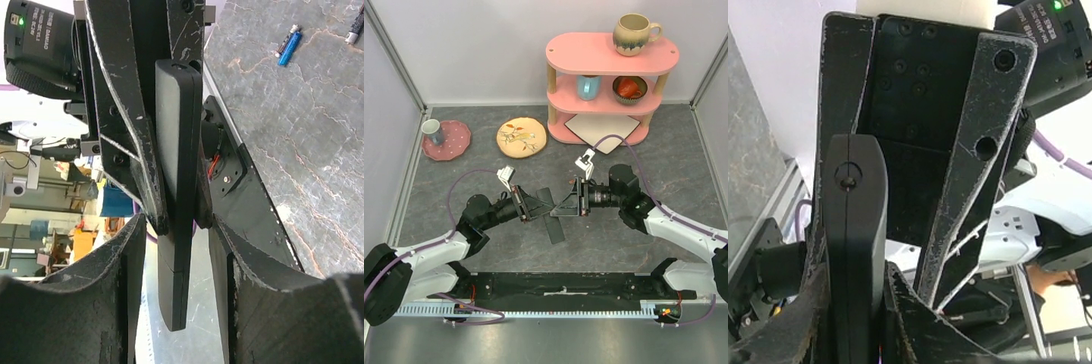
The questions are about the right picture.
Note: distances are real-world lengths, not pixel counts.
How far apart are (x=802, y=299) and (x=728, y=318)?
0.364m

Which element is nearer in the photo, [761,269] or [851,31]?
[851,31]

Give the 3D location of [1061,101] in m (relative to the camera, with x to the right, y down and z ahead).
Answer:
(0.095, -0.050, 0.292)

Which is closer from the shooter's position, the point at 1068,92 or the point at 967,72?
the point at 967,72

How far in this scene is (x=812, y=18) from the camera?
0.678 meters

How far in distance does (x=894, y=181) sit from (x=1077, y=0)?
0.457 ft

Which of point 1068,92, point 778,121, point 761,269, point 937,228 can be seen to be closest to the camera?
point 937,228

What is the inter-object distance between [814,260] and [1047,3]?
186 millimetres

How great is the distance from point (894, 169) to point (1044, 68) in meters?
0.109

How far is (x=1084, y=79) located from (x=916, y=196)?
12.6 cm

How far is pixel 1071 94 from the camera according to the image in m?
0.286

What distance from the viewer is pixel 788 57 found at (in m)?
0.696

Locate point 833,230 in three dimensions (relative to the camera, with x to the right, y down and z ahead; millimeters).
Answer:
(-15, 10, 87)

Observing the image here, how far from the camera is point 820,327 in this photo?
90 millimetres

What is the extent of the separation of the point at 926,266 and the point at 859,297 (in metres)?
0.059

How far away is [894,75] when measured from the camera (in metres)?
0.186

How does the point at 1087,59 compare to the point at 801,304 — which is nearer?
the point at 801,304

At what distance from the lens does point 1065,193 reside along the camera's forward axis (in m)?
0.412

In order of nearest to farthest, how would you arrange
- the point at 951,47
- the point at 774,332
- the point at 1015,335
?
the point at 774,332, the point at 951,47, the point at 1015,335

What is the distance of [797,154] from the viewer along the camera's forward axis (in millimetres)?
763

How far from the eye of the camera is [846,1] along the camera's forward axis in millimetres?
674

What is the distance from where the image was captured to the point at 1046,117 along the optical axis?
2.518ft

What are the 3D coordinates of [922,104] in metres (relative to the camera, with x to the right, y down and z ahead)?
(0.005, -0.032, 0.188)
